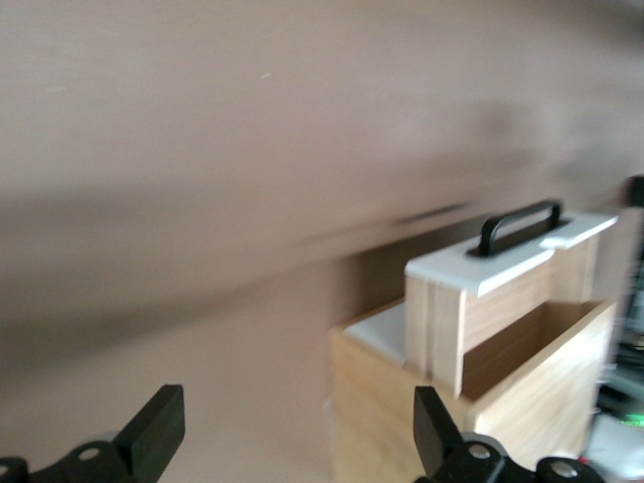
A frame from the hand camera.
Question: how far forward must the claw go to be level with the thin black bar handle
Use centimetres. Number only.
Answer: 23.0

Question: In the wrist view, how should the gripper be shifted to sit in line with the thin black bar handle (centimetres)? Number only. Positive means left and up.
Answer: (-17.5, 6.1)

